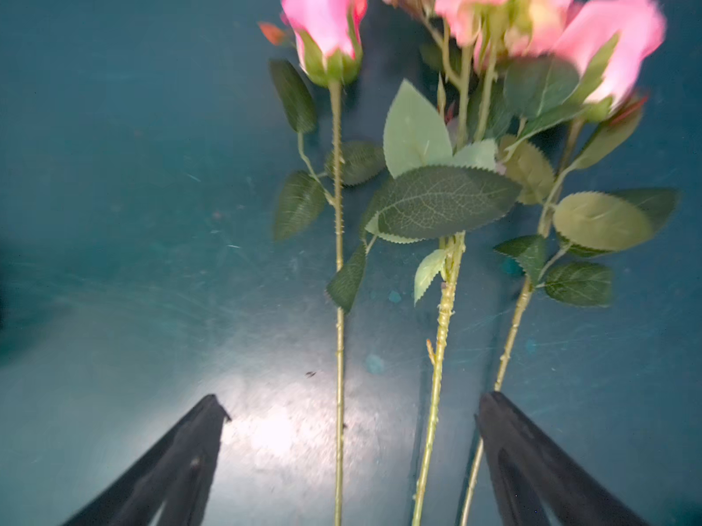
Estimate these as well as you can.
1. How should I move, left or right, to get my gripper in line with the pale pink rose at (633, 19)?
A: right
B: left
A
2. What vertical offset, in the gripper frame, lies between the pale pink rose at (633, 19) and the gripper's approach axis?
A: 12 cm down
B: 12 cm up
B
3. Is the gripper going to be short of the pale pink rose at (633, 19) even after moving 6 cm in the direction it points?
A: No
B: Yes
B
